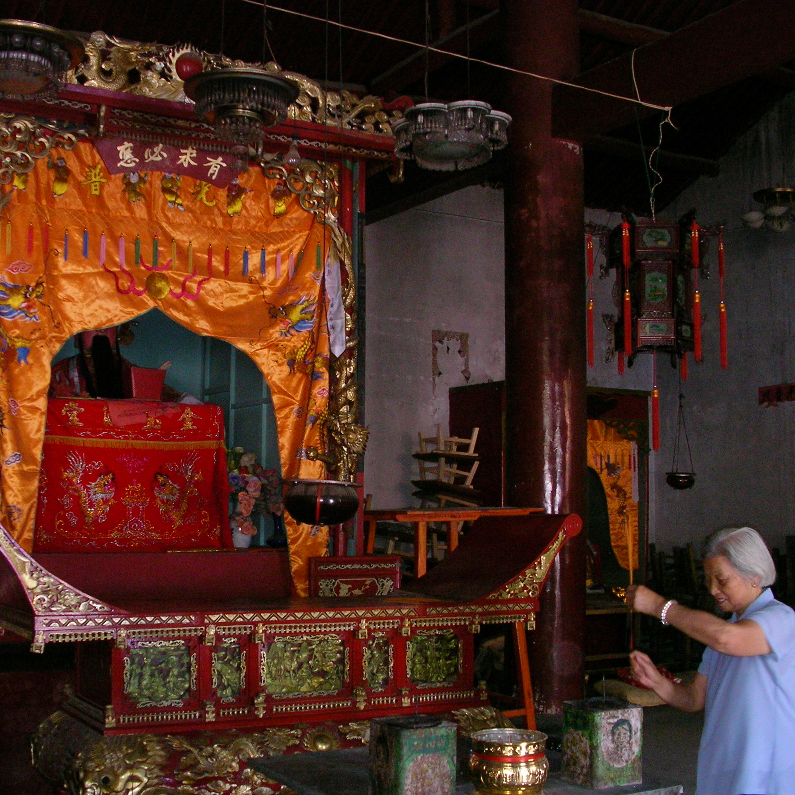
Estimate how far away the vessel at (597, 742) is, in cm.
329.4
